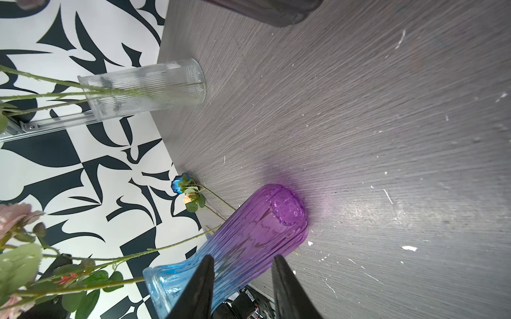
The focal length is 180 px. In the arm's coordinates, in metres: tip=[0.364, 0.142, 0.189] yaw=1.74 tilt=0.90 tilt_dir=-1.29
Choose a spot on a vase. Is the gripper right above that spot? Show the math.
Vase: pixel (238, 244)
Spot straight below the gripper: (371, 154)
Offset right in the image ≈ -0.076 m
Offset up in the image ≈ -0.116 m
Image right, in the arm's axes = (cos(yaw), sin(yaw)) = (cos(1.74), sin(1.74)) = (-0.168, 0.986)
Image up, in the arm's axes = (-sin(yaw), cos(yaw)) = (-0.986, -0.168)
Move = offset right × image right + offset up × image up = -0.076 × (-0.168, 0.986) + (-0.116) × (-0.986, -0.168) = (0.127, -0.055) m
Goal = tip + move = (0.364, 0.142) + (0.127, -0.055) = (0.491, 0.087) m
Length of the move = √(0.127² + (-0.055)²) = 0.138 m
Lined up (within 0.02 m)? 0.138 ≥ 0.02, so no
